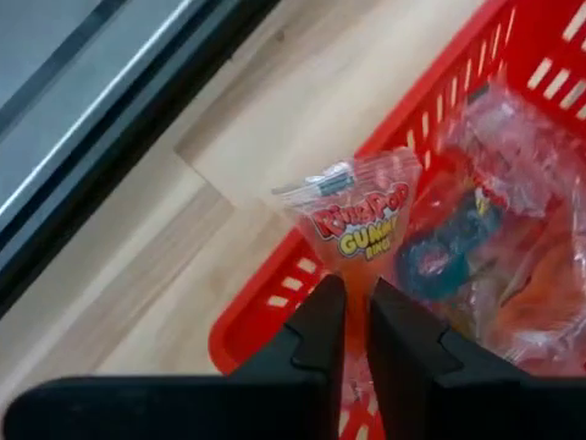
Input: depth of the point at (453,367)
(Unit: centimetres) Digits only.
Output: 5.8
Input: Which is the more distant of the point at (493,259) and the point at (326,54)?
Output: point at (326,54)
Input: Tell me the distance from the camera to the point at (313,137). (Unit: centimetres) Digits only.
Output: 17.2
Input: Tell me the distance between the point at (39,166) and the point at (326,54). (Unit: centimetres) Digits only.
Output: 13.6
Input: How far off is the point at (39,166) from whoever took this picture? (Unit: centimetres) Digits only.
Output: 17.9
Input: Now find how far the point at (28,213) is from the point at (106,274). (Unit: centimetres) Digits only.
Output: 4.1
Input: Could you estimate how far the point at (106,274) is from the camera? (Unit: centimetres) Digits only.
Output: 18.2
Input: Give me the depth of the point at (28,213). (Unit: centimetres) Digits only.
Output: 17.6
